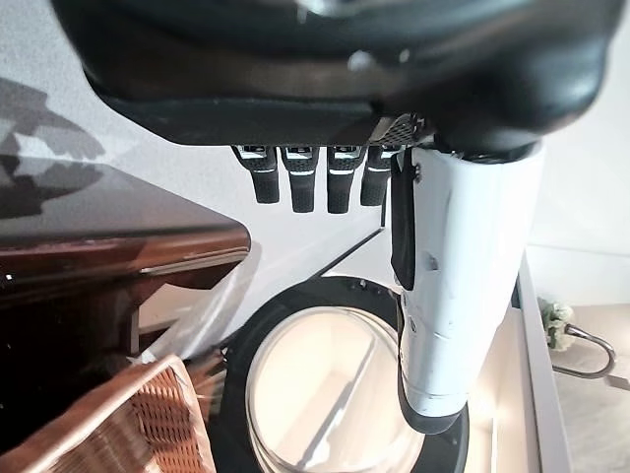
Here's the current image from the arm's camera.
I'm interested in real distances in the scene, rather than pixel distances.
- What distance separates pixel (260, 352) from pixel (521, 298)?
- 826 mm
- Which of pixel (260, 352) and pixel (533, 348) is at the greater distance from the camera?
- pixel (533, 348)
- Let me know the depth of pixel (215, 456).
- 483 mm
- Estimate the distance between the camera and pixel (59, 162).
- 515 mm
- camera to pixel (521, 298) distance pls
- 967 mm
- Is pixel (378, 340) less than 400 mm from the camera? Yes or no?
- no
